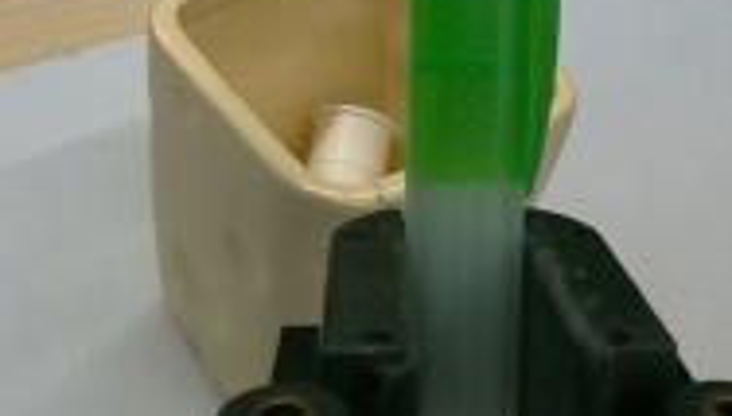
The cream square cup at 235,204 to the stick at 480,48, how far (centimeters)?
10.9 centimeters
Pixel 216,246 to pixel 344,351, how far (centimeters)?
13.4 centimeters
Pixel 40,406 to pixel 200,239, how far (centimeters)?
8.0 centimeters
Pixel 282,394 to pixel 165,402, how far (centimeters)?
19.1 centimeters
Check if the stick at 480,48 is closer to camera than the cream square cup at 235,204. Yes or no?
yes
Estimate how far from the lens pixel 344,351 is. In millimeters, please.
78 millimeters
